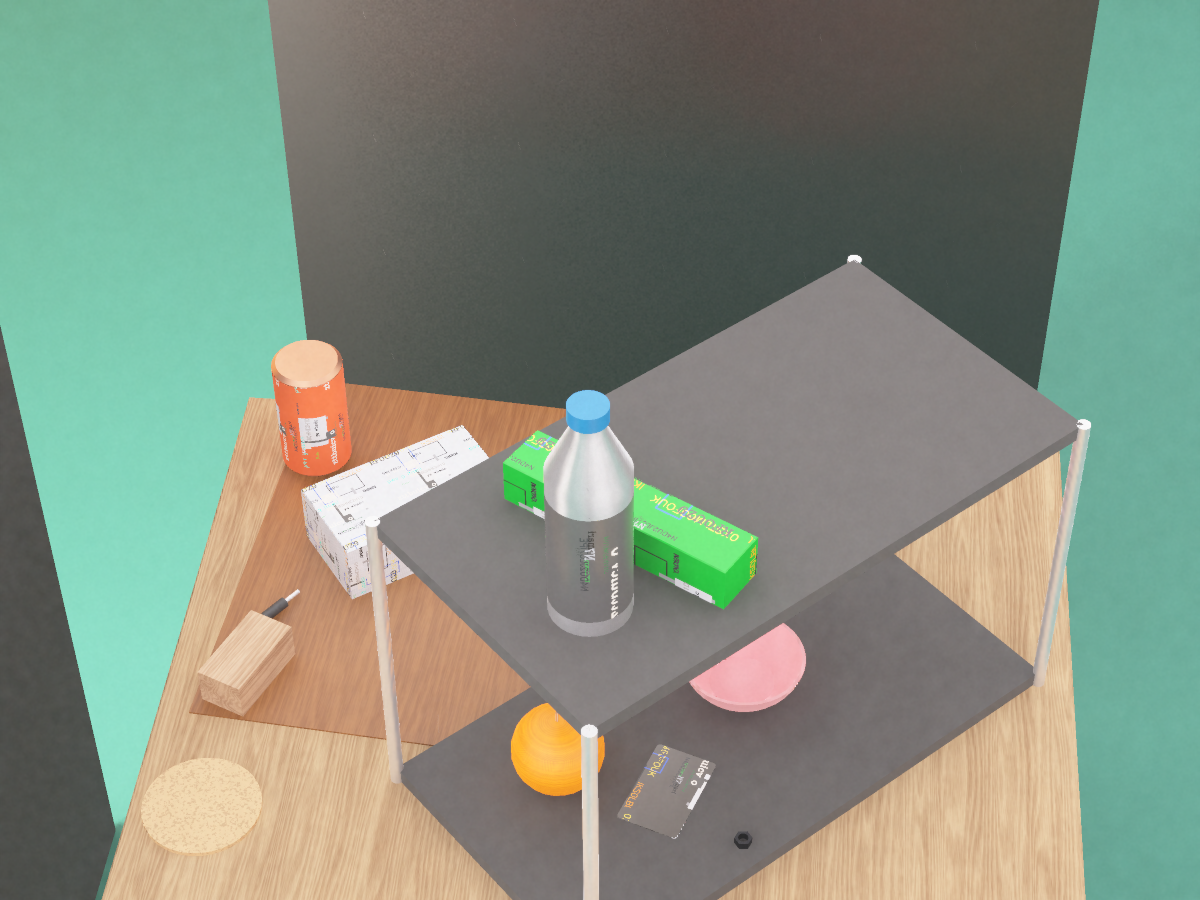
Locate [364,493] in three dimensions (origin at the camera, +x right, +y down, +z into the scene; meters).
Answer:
(-0.214, 0.040, 2.235)

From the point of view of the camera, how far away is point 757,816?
2.029 m

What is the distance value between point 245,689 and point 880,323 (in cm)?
62.5

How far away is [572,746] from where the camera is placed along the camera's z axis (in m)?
2.001

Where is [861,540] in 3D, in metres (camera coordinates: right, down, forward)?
(0.197, 0.068, 1.848)

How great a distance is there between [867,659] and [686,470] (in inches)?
13.56

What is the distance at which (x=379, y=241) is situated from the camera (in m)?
2.646

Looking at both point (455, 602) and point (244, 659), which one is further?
point (244, 659)

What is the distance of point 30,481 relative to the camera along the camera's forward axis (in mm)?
2534

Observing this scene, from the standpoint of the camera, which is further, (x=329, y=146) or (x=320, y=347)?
(x=329, y=146)

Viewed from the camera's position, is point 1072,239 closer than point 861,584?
No

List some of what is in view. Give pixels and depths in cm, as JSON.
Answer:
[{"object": "block", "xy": [246, 663], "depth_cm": 212.2}, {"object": "plug", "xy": [279, 605], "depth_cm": 220.7}]

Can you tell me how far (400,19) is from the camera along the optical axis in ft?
8.025

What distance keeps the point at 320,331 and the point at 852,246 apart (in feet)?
1.981

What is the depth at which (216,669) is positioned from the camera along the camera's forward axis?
6.947 feet

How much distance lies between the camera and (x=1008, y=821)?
204.2cm

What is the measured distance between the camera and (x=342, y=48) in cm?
247.7

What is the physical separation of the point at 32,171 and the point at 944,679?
2231mm
